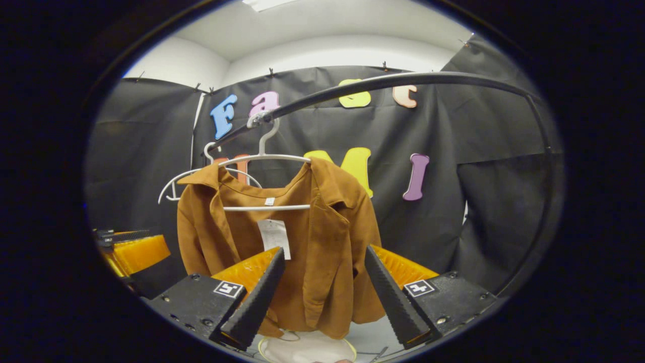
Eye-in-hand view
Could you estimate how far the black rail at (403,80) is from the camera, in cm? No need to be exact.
12 centimeters.
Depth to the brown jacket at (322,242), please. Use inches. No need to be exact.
10 inches.
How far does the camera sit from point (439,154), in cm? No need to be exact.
75 centimeters.
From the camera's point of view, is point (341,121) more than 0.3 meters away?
Yes.
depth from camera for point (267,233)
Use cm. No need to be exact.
28 centimeters.
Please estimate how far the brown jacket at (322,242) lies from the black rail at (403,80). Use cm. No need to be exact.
28 centimeters.
